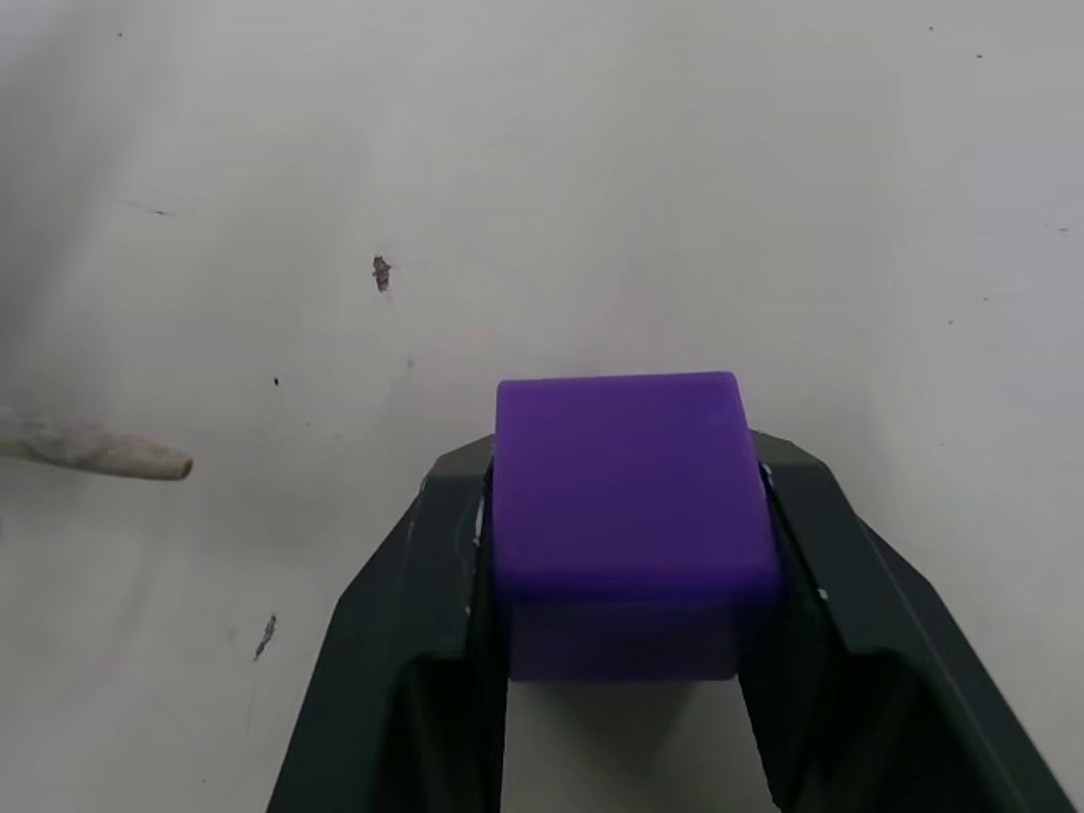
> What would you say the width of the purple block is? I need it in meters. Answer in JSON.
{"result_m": 0.028}
